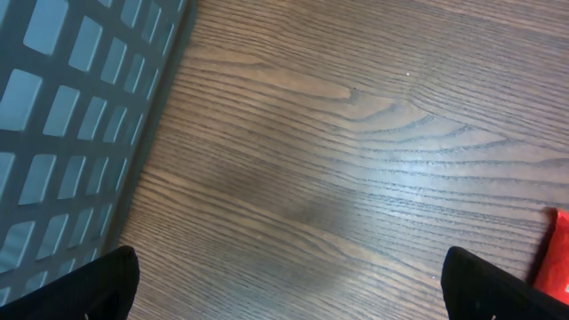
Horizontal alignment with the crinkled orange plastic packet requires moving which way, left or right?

Right

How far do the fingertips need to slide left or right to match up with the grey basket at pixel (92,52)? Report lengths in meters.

0.099 metres to the left

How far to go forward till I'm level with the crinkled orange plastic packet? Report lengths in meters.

0.078 metres

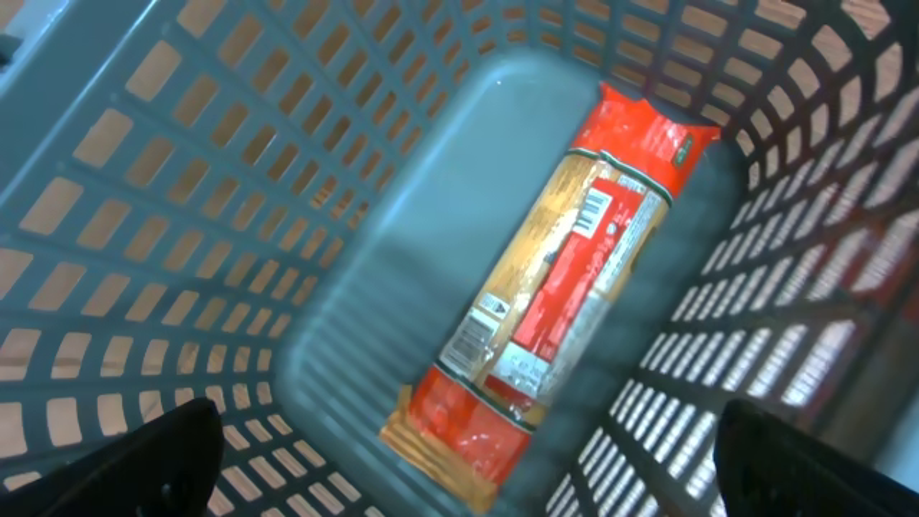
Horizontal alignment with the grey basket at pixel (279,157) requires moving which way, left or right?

Left

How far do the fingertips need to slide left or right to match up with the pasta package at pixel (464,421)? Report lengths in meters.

0.003 metres to the right

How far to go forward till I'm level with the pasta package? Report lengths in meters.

0.161 metres

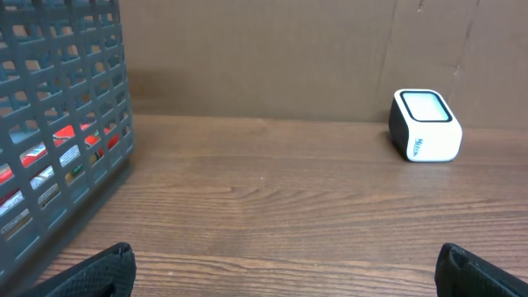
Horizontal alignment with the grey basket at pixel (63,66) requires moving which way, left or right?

Left

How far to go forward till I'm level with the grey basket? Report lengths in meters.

0.197 metres

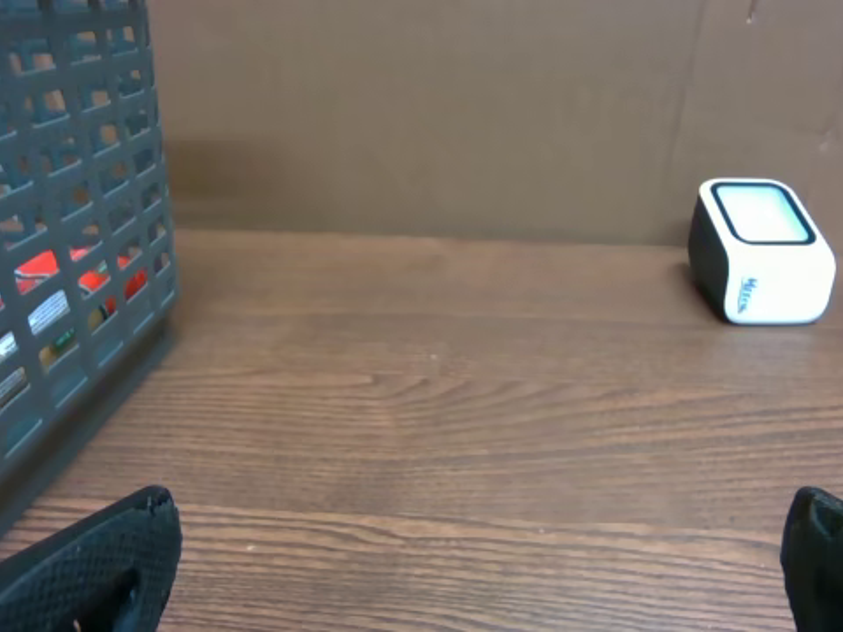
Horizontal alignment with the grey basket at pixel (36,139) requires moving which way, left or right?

Left

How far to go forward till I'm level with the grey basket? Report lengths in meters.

0.196 metres

